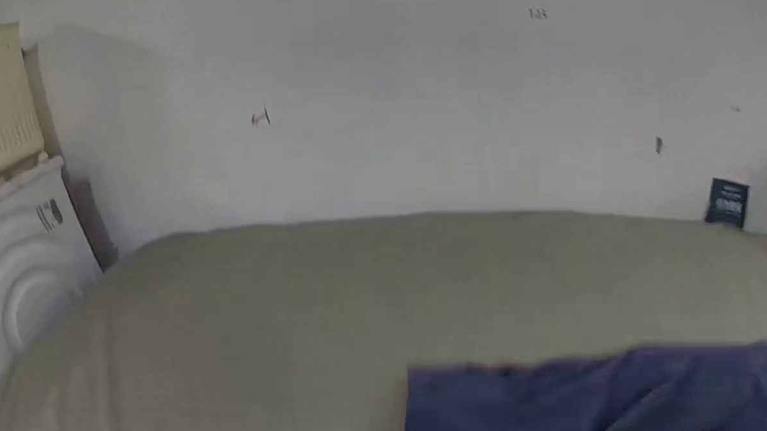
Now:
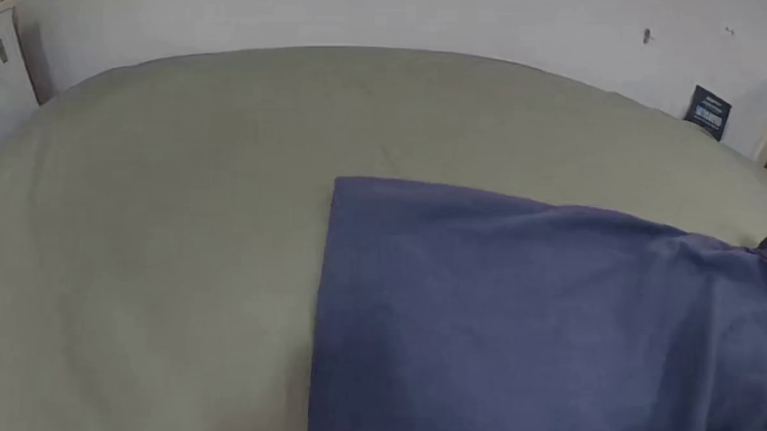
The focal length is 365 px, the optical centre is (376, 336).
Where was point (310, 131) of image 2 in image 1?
[356, 381]
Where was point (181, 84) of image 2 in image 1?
[233, 283]
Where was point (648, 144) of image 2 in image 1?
[670, 296]
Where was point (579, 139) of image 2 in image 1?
[601, 329]
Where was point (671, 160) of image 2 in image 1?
[693, 310]
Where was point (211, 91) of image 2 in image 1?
[262, 302]
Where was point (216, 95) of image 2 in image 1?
[268, 311]
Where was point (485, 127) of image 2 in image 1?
[511, 348]
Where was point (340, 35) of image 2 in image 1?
[373, 203]
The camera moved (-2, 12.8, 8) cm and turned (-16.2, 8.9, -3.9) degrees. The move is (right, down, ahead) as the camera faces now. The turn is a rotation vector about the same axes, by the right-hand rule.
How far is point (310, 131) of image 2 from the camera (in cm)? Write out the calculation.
In image 1: (356, 381)
Lens distortion: too large to triangulate
Estimated depth ≈ 30.6 cm
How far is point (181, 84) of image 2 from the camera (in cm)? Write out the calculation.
In image 1: (233, 283)
Lens distortion: too large to triangulate
Estimated depth ≈ 44.1 cm
